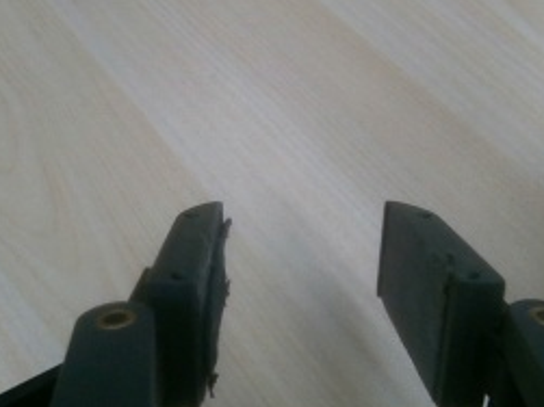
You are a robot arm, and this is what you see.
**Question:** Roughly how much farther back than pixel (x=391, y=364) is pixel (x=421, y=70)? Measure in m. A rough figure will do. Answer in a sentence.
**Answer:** In this image, pixel (x=421, y=70) is behind pixel (x=391, y=364) by roughly 0.04 m.

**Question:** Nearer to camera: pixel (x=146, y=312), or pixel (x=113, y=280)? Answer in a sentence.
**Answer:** Of the two, pixel (x=146, y=312) and pixel (x=113, y=280), the one nearest the camera is pixel (x=146, y=312).

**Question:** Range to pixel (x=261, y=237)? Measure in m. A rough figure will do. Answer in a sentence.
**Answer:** Seen from the camera, pixel (x=261, y=237) lies at a depth of 0.15 m.

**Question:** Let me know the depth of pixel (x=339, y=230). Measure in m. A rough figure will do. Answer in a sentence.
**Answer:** Pixel (x=339, y=230) lies at roughly 0.15 m from the camera.

